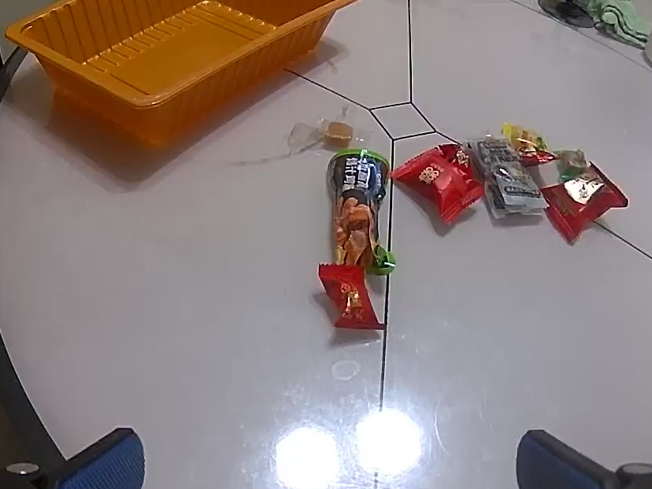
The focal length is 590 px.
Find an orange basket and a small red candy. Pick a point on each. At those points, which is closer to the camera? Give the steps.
Orange basket: pixel (177, 33), depth ≈ 55.6 cm
Small red candy: pixel (343, 282), depth ≈ 36.5 cm
Depths: 36.5 < 55.6
Closer to the camera: small red candy
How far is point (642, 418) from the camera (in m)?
0.35
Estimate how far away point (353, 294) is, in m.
0.36
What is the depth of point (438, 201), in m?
0.42
